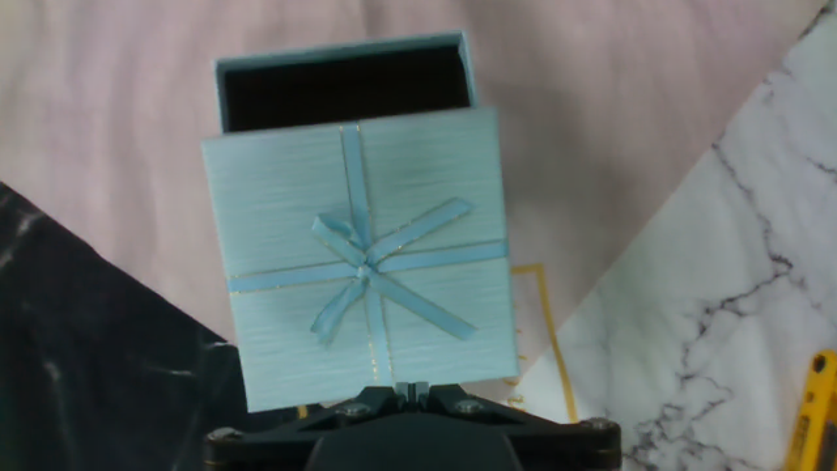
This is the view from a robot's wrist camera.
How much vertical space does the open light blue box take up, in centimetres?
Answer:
10.1 cm
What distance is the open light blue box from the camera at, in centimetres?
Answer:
30.5 cm
